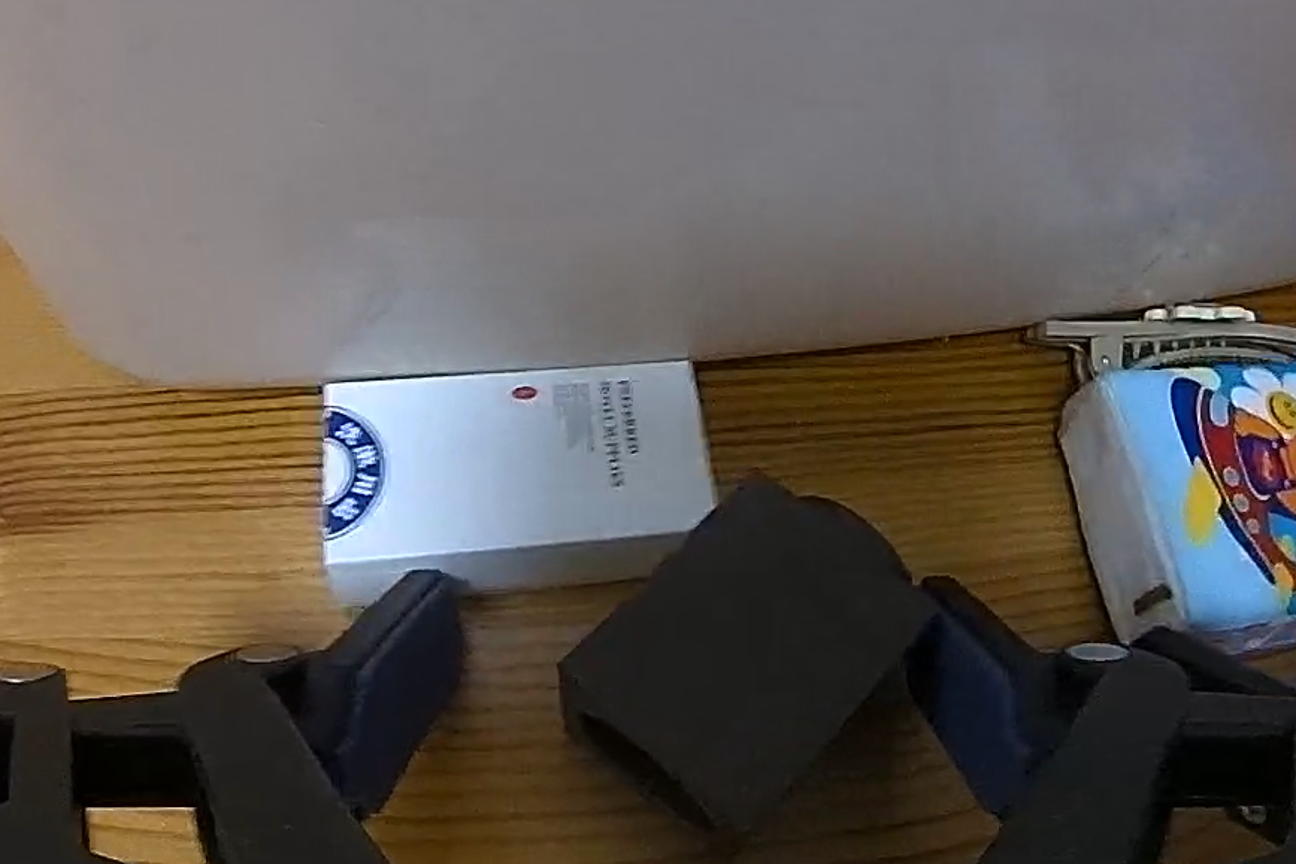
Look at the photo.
If an editor dragged the two together until they overlapped, respecting occlusion by depth, which of the black foam block seen at (741, 663) or the hair clip would get covered? the hair clip
If the robot turned its wrist camera as little as possible so that the hair clip ended up dead centre, would it turn left or right? right
Suppose two copies of the blue cartoon tissue pack slid sideways at the same speed in opposite directions. Which way, left or right, is the one that exits the photo first going? right
If you ran np.flipud on the photo, which side would the blue cartoon tissue pack appear on, right or left? right
Which side of the black foam block seen at (741, 663) is the inner side, facing the hair clip, in the image, left or right? right
A gripper starting at the camera moves straight at a fixed speed. Which of the hair clip or the black foam block seen at (741, 663) takes less time to reach? the black foam block
